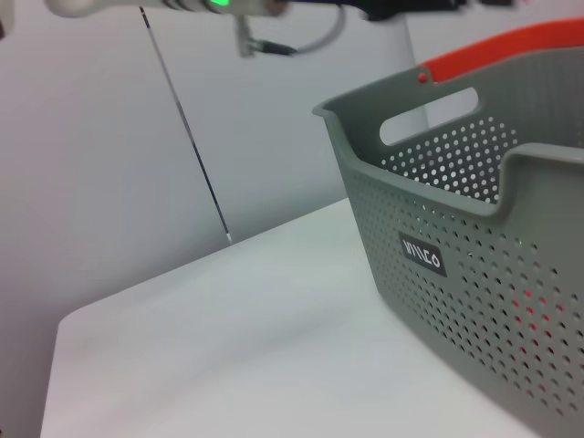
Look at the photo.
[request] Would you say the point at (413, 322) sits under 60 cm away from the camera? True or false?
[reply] True.
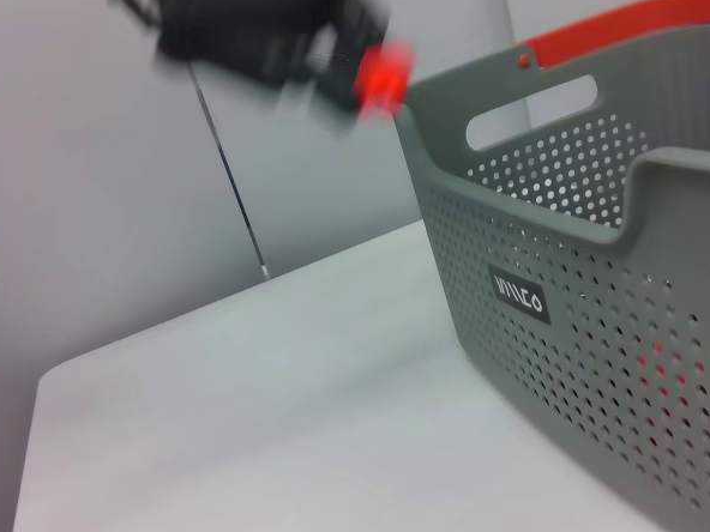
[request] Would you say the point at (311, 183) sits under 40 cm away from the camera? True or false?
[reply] False.
